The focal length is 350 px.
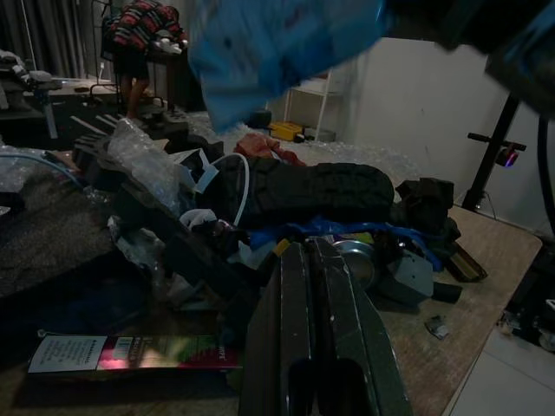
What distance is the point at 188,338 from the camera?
0.25m

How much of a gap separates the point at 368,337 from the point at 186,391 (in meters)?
0.20

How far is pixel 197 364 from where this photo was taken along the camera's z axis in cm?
23.0

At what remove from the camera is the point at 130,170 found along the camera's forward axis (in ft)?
1.15

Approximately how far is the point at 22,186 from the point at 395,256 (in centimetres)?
36.6

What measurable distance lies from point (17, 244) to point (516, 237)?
586 mm

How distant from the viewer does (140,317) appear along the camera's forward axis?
27.2cm

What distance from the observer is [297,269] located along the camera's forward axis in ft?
0.28

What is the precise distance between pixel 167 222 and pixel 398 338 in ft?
0.69

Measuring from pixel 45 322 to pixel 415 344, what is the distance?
0.28 m

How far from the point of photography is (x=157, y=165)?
365 millimetres

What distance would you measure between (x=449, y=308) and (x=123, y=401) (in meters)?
0.29

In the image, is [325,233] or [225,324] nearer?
[225,324]

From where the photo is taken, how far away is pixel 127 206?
268 millimetres

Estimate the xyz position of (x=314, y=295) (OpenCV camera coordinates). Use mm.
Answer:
(7, 21, 82)

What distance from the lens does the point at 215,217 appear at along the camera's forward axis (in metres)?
0.32

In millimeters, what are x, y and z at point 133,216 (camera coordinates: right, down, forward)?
(-113, 8, 267)

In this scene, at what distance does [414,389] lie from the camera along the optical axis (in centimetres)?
25.2

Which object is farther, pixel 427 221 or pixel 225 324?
pixel 427 221

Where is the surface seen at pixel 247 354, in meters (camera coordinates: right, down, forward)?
(-0.008, 0.032, 0.076)

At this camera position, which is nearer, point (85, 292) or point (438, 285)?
point (85, 292)
